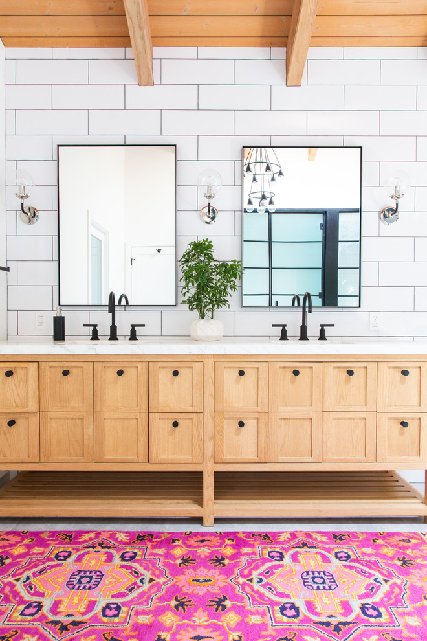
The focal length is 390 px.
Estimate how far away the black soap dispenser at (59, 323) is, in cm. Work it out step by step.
Opposite edges: (59, 305), (59, 341)
Actual span ≈ 21.3 cm
Span in the image = 341 - 305 = 36 px
Depth = focal length * actual span / span in the image = 390 * 21.3 / 36 = 230.8 cm
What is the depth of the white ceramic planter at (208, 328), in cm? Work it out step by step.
Opposite edges: (189, 329), (223, 329)
Actual span ≈ 19.0 cm
Span in the image = 223 - 189 = 34 px
Depth = focal length * actual span / span in the image = 390 * 19.0 / 34 = 217.9 cm
